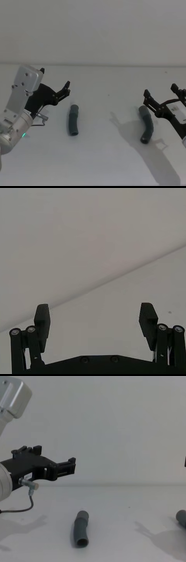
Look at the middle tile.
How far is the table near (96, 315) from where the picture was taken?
14.2 inches
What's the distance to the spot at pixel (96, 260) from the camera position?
18.1 inches
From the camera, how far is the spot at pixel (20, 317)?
16.1 inches
